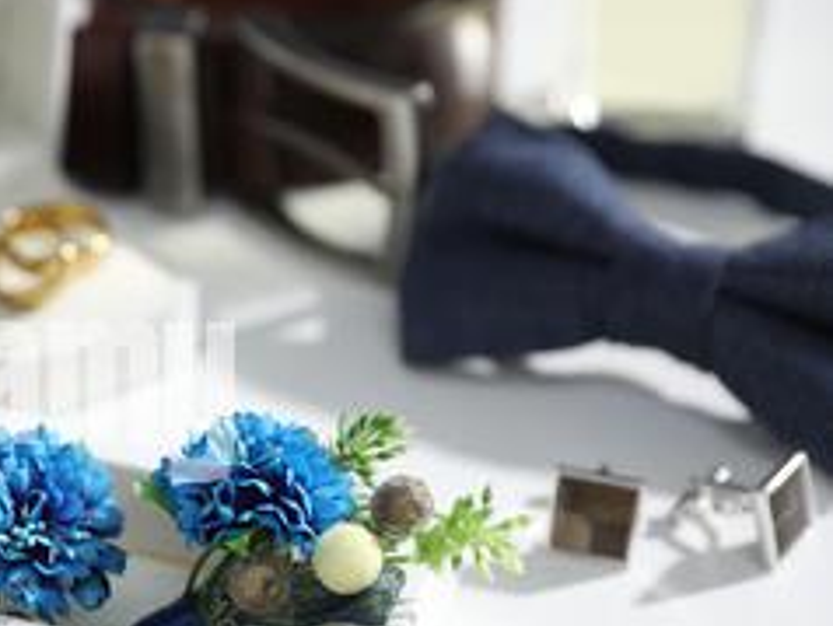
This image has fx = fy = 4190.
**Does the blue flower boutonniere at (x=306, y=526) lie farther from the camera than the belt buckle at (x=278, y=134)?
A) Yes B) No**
B

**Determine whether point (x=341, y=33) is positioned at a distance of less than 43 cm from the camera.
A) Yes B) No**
B

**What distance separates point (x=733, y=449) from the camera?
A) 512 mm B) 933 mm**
B

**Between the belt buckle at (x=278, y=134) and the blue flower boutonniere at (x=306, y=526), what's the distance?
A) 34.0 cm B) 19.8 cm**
B

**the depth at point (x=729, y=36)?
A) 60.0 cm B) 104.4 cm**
B

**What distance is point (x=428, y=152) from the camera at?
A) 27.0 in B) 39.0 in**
B

